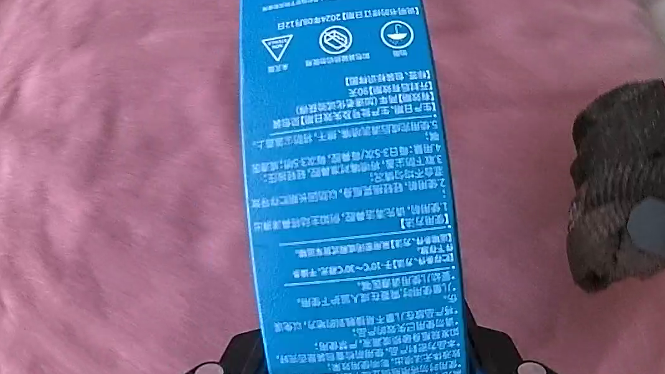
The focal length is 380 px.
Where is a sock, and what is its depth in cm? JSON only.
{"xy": [627, 182], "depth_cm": 9.8}
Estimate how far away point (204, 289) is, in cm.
16.1
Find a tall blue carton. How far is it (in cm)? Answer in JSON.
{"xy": [350, 226], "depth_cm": 7.8}
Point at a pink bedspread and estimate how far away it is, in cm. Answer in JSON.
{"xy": [56, 164], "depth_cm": 14.6}
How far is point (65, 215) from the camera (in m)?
0.146
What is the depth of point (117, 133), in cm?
15.7
